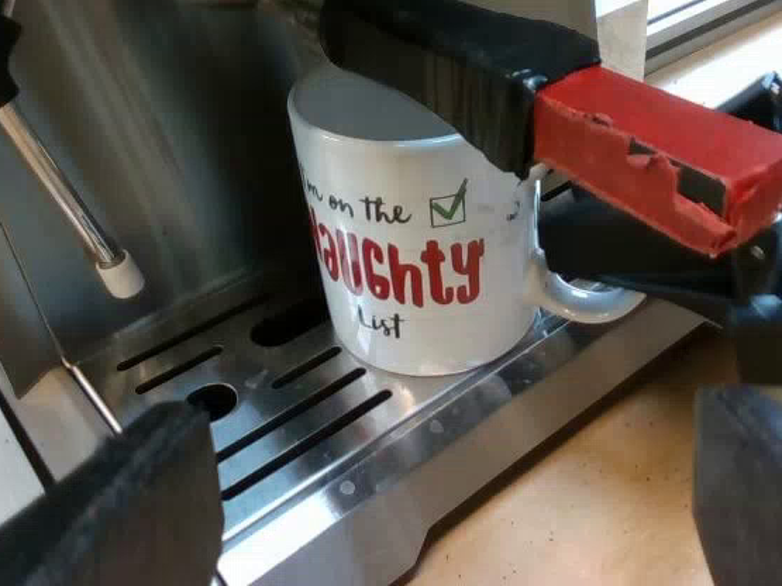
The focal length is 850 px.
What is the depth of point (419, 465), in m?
0.28
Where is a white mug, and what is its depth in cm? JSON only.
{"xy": [438, 279], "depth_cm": 27.3}
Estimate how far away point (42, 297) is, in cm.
30.7
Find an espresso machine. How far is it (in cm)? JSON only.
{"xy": [144, 275], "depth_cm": 32.6}
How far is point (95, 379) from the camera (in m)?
0.31
